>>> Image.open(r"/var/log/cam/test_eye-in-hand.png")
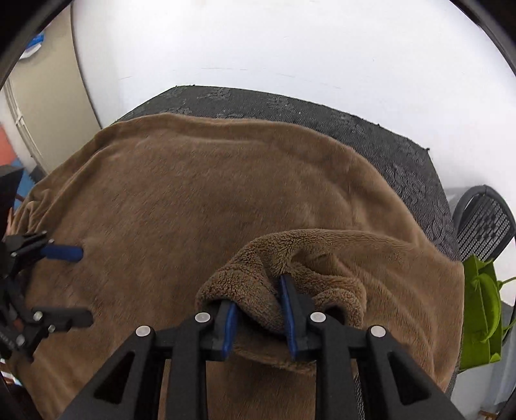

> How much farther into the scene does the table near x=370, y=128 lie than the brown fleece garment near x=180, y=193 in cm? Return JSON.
{"estimate_cm": 14.1}
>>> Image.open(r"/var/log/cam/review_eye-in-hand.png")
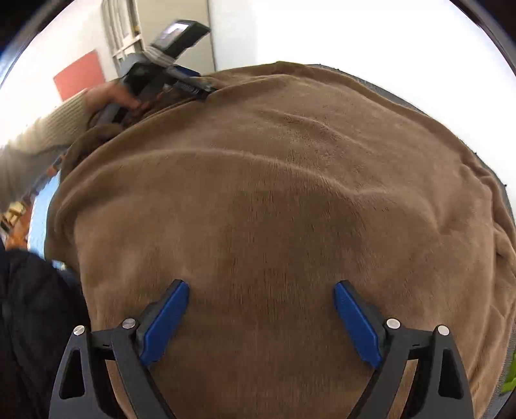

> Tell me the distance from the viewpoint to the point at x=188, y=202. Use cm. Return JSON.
{"estimate_cm": 13.5}
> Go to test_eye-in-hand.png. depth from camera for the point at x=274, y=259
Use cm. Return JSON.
{"estimate_cm": 11.8}
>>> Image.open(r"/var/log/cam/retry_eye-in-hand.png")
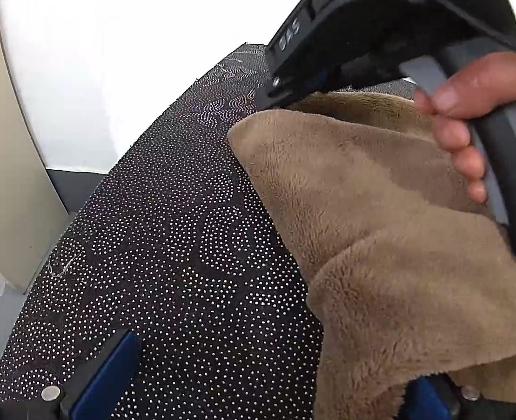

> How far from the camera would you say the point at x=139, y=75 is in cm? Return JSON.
{"estimate_cm": 56.4}
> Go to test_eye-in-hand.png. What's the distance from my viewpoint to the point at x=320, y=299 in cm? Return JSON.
{"estimate_cm": 10.0}
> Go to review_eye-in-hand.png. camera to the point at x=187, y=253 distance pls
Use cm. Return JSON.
{"estimate_cm": 11.5}
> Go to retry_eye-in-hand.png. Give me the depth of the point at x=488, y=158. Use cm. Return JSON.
{"estimate_cm": 8.5}
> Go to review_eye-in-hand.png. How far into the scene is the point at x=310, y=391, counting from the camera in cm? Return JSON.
{"estimate_cm": 7.1}
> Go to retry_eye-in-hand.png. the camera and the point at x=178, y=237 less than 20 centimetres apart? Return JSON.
{"estimate": true}
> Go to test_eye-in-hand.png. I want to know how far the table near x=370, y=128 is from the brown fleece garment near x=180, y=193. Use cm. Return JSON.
{"estimate_cm": 37.1}
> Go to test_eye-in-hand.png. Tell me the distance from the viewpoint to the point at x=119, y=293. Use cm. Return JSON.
{"estimate_cm": 12.2}
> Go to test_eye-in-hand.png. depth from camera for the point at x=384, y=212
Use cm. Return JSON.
{"estimate_cm": 16.6}
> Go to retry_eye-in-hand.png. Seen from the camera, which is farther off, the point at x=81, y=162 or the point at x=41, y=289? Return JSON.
{"estimate": "point at x=81, y=162"}
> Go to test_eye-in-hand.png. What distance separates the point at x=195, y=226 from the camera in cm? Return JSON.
{"estimate_cm": 16.2}
